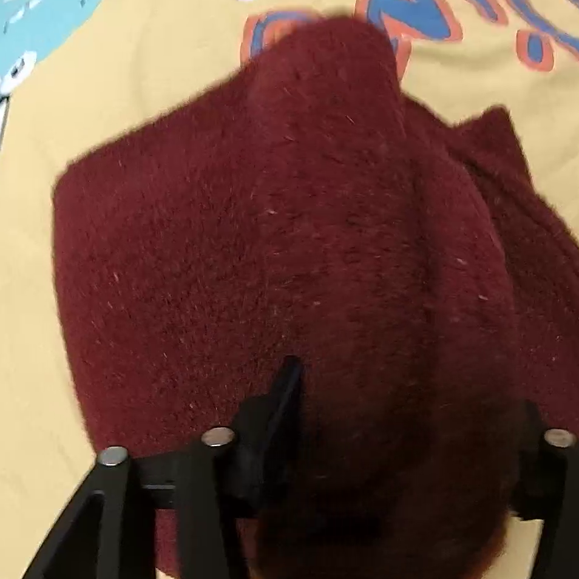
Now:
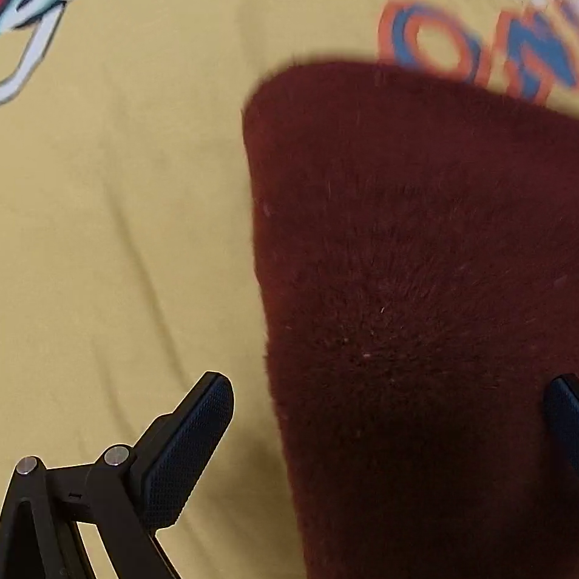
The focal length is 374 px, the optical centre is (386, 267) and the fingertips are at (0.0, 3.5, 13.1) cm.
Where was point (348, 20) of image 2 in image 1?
[213, 49]
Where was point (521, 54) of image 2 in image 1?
[382, 21]
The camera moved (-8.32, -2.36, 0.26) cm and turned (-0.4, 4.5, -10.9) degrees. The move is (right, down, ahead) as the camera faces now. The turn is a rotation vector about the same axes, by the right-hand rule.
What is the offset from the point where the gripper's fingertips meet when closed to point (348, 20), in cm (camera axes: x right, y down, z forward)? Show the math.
In image 1: (213, 49)
Lens distortion: too large to triangulate
Depth by eye: about 19.9 cm
Right of the camera: about -2.4 cm
Down from the camera: about -15.7 cm
From the fingertips = (right, down, depth) - fingertips = (-2.4, -15.7, 19.9) - (0.0, 3.5, 13.1) = (-2.4, -19.2, 6.8) cm
Between the fingers? no
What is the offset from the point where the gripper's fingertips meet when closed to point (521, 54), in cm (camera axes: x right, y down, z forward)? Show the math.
In image 1: (382, 21)
Lens distortion: too large to triangulate
Depth by eye: about 22.0 cm
Right of the camera: about 9.5 cm
Down from the camera: about -15.1 cm
From the fingertips = (right, down, depth) - fingertips = (9.5, -15.1, 22.0) - (0.0, 3.5, 13.1) = (9.5, -18.6, 8.9) cm
Between the fingers? no
